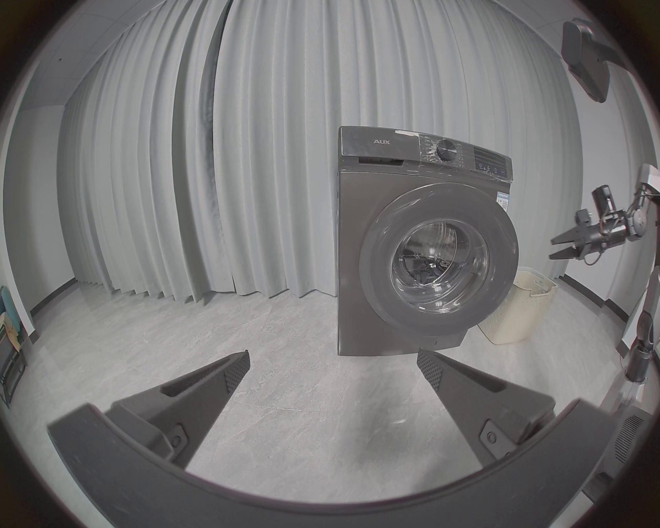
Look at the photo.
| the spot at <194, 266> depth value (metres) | 0.975 |
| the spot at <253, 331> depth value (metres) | 0.880 |
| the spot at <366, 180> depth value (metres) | 0.447 |
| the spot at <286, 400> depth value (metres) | 0.549 |
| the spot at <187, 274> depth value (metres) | 0.905 |
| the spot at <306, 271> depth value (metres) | 1.110 |
